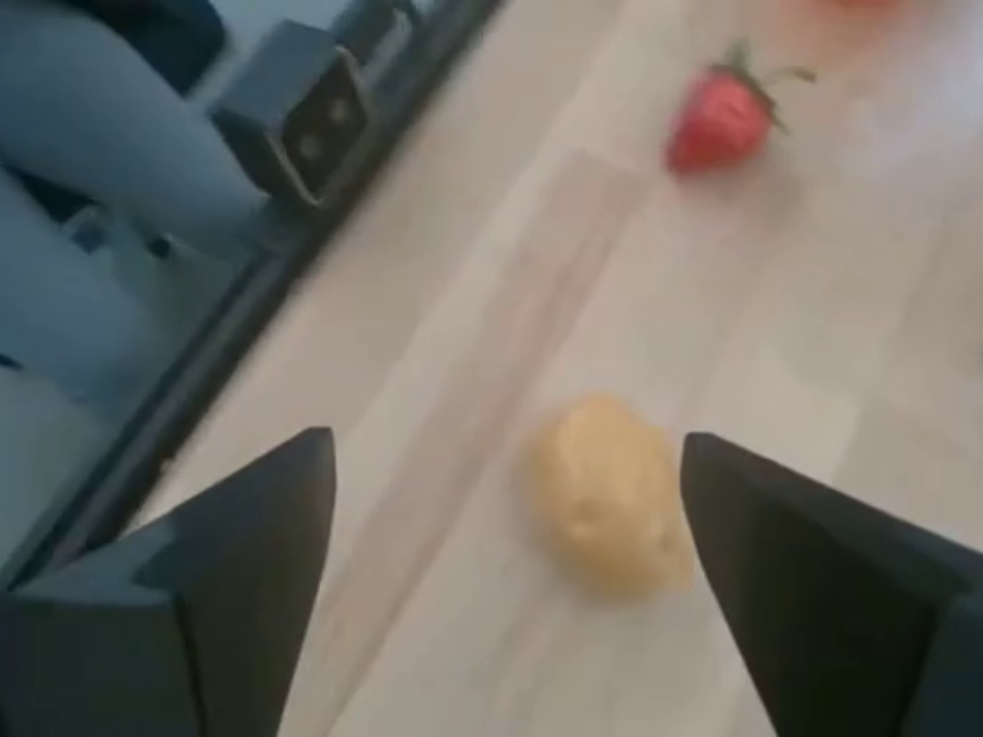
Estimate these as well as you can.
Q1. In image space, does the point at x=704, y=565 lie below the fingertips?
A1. Yes

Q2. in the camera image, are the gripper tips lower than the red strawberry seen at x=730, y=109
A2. Yes

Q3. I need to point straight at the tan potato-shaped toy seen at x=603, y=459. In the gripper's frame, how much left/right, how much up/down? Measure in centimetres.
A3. Right: 3.1 cm, down: 3.1 cm

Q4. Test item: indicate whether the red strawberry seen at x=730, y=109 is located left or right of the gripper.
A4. Right

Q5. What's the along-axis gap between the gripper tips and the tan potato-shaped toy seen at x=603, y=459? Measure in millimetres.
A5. Roughly 62 mm

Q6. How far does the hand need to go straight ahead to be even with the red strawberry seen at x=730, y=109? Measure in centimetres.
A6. Roughly 14.4 cm

